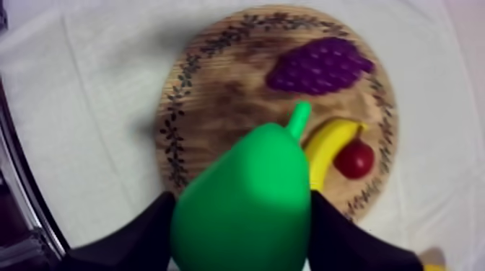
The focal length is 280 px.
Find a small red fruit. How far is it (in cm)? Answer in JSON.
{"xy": [354, 159], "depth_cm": 30.3}
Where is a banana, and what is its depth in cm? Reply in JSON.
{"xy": [334, 135], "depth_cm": 30.5}
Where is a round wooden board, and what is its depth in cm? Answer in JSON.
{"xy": [219, 101], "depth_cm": 31.0}
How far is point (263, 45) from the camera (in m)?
0.311
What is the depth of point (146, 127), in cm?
30.2
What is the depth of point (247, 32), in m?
0.304
